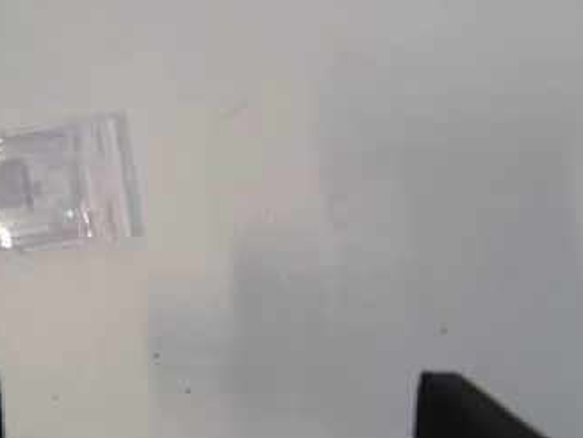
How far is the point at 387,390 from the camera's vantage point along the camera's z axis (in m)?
0.271

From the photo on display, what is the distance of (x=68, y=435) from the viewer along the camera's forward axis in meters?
0.263

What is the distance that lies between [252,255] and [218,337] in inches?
1.09

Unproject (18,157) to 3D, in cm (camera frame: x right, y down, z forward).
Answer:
(-8.4, -1.9, 26.4)

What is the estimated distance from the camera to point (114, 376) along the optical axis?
265mm

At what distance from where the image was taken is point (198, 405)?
26.7cm

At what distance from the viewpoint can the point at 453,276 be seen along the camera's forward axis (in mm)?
274

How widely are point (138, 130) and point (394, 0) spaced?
0.088 metres

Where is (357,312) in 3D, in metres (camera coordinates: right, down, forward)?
(0.020, 0.029, 0.271)

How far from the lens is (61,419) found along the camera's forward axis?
26.3 cm

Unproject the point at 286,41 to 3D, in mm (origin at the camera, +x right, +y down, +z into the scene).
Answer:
(-2, -55, 271)

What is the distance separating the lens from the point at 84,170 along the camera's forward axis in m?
0.266

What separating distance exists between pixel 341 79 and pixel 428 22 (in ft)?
0.103

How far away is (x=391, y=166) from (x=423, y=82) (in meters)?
0.027

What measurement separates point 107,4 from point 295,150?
73 millimetres

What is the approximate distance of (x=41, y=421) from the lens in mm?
263

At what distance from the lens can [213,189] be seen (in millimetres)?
269

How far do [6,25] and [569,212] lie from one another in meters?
0.182
